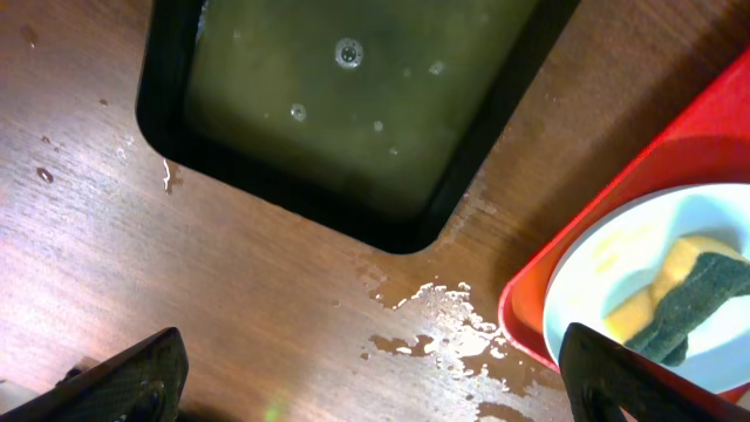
1. If this photo were printed as a transparency, would the sponge at [701, 279] appear on the left or right when viewed face-up?
1) right 2) left
1)
2. Which half of a mirrored copy of this photo contains the sponge at [701, 279], left or right?
1) left 2) right
1)
3. Ignoring the half of the frame that the part of the white plate at [611, 263] is missing from, which half remains to look at, left or right?
1) right 2) left
1)
